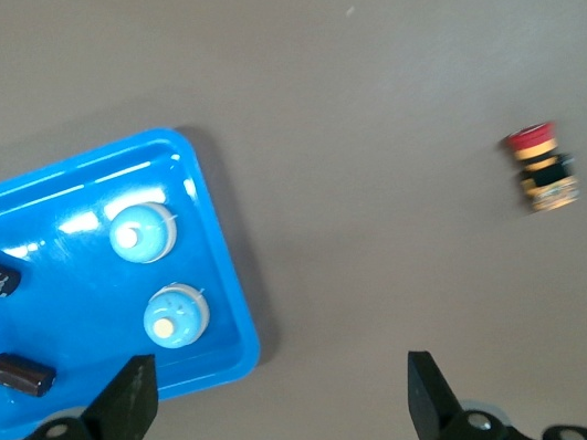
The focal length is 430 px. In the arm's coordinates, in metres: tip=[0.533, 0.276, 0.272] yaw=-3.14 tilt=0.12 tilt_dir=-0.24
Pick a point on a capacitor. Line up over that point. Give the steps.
Capacitor: pixel (20, 375)
Going straight down, the gripper lands at: (327, 239)
Offset right in the picture: about -0.327 m
Offset up in the picture: about -0.143 m
Picture right, in the arm's axes = (cos(yaw), sin(yaw)) = (cos(-3.14), sin(-3.14)) = (-1.000, -0.002)
Picture up, in the arm's axes = (-sin(yaw), cos(yaw)) = (0.002, -1.000)
Move = offset right * picture right + offset up * picture up = -0.327 * (-1.000, -0.002) + (-0.143) * (0.002, -1.000) = (0.327, 0.144) m
Target = tip + move = (0.533, 0.276) + (0.327, 0.144) = (0.860, 0.420) m
Distance to move = sqrt(0.327^2 + 0.144^2) = 0.357 m
Lined up before the move (within 0.02 m)? 0.357 >= 0.02, so no
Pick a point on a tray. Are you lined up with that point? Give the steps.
Tray: pixel (228, 269)
Going straight down, the gripper lands at: (327, 239)
Offset right in the picture: about -0.096 m
Offset up in the picture: about -0.025 m
Picture right, in the arm's axes = (cos(yaw), sin(yaw)) = (cos(-3.14), sin(-3.14)) = (-1.000, -0.002)
Picture up, in the arm's axes = (-sin(yaw), cos(yaw)) = (0.002, -1.000)
Move = offset right * picture right + offset up * picture up = -0.096 * (-1.000, -0.002) + (-0.025) * (0.002, -1.000) = (0.096, 0.025) m
Target = tip + move = (0.533, 0.276) + (0.096, 0.025) = (0.629, 0.301) m
Distance to move = sqrt(0.096^2 + 0.025^2) = 0.099 m
Lined up (within 0.02 m)? 0.099 >= 0.02, so no
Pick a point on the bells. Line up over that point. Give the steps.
Bells: pixel (142, 234)
Going straight down, the gripper lands at: (327, 239)
Offset right in the picture: about -0.179 m
Offset up in the picture: about 0.010 m
Picture right, in the arm's axes = (cos(yaw), sin(yaw)) = (cos(-3.14), sin(-3.14)) = (-1.000, -0.002)
Picture up, in the arm's axes = (-sin(yaw), cos(yaw)) = (0.002, -1.000)
Move = offset right * picture right + offset up * picture up = -0.179 * (-1.000, -0.002) + 0.010 * (0.002, -1.000) = (0.179, -0.010) m
Target = tip + move = (0.533, 0.276) + (0.179, -0.010) = (0.712, 0.266) m
Distance to move = sqrt(0.179^2 + (-0.010)^2) = 0.179 m
Lined up before the move (within 0.02 m)? 0.179 >= 0.02, so no
